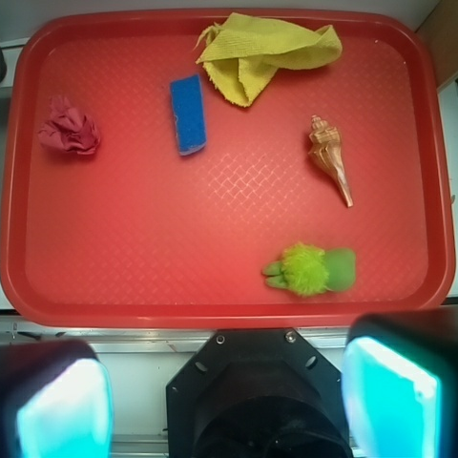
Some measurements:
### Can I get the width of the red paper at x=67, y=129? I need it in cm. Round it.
approximately 5 centimetres

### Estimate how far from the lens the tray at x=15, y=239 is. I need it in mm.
approximately 272 millimetres

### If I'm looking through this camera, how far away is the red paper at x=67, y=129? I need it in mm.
approximately 256 millimetres

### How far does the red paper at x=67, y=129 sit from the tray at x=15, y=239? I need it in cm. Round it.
approximately 11 centimetres

